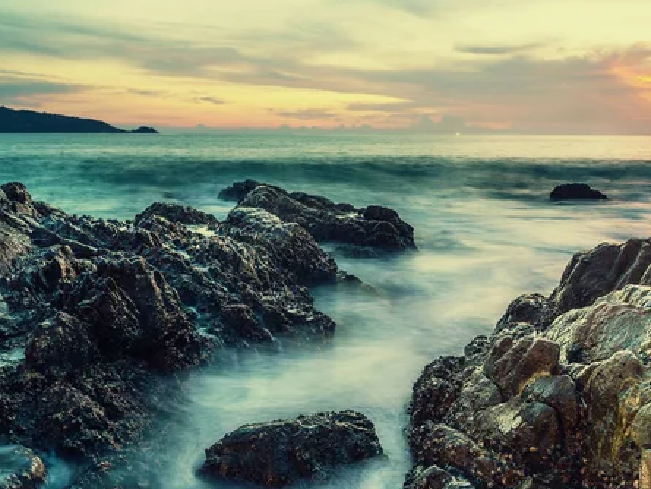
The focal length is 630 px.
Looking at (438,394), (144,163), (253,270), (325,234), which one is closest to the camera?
(438,394)

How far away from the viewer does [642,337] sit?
214 inches

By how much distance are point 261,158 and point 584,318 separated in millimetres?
48874

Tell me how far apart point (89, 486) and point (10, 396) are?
1460 millimetres

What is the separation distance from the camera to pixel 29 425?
6.61 meters

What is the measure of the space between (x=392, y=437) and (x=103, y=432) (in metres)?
3.18

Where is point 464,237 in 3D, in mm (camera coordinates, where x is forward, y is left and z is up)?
(20529, -4607, 218)

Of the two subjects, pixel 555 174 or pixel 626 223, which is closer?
pixel 626 223

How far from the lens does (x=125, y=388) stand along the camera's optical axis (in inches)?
292

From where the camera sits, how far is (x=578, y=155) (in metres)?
74.6

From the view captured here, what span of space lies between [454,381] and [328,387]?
7.52ft

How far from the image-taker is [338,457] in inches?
256

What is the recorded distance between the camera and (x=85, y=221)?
38.1ft

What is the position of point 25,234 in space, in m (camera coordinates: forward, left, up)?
(10.49, 4.82, 0.15)

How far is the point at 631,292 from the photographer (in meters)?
6.66

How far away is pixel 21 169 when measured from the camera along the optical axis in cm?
4157

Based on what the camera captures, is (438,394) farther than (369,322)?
No

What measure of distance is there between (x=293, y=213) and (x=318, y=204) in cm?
186

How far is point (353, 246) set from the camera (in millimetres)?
16254

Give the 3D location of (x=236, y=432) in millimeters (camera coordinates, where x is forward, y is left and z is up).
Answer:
(6649, 930, -1972)

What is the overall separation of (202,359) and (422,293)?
21.1 feet

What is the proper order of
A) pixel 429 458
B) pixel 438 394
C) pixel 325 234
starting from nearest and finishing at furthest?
1. pixel 429 458
2. pixel 438 394
3. pixel 325 234

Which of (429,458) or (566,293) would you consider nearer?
(429,458)
